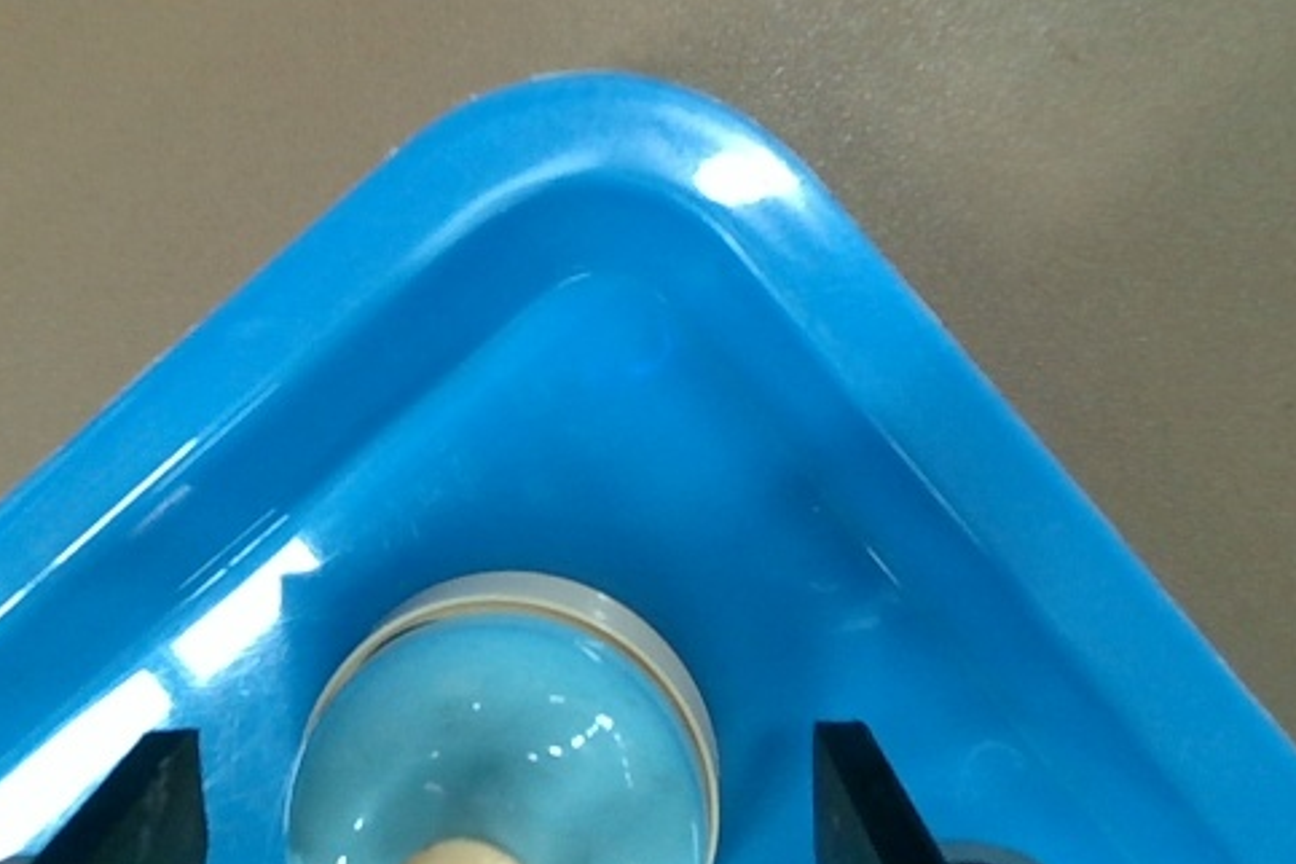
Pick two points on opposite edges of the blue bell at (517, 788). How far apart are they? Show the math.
Actual size ~ 6.0 cm
Endpoints: (291, 788), (717, 788)
Apparent size = 717 - 291 = 426 px
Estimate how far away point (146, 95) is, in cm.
17.0
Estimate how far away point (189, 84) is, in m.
0.169
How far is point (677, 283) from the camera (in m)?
0.153
